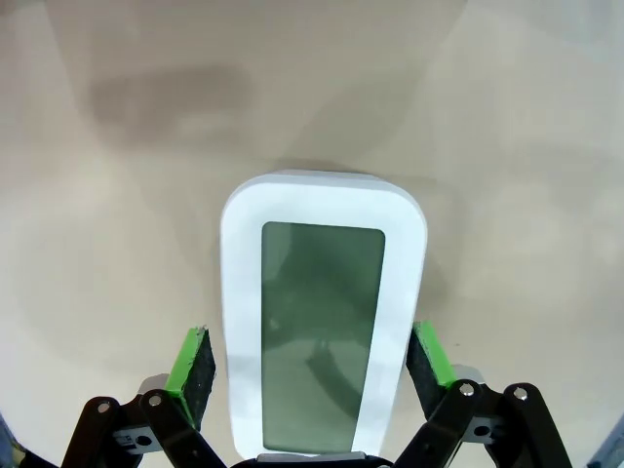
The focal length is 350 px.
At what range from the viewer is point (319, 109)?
0.145 metres

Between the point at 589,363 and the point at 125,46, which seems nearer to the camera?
the point at 125,46

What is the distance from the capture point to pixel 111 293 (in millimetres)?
176

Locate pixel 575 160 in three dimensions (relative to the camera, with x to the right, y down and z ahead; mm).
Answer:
(137, -41, 144)

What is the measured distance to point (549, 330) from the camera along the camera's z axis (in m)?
0.172

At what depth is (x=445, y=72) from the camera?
138 millimetres

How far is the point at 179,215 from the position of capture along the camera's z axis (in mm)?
161

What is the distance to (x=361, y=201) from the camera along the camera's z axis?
0.109 meters

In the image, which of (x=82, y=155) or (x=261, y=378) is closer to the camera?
(x=261, y=378)

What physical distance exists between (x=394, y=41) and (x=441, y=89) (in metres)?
0.030

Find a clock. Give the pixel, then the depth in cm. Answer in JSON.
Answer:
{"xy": [323, 313], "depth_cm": 12.1}

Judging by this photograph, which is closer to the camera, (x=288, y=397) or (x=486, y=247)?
(x=288, y=397)

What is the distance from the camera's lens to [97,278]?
0.174 m

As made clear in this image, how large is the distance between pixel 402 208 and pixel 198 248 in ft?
0.335

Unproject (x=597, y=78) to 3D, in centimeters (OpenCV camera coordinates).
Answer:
(15.3, -8.6, 13.0)

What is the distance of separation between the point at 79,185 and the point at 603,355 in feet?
1.143

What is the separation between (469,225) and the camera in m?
0.157

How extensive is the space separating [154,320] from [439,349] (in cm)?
14.6
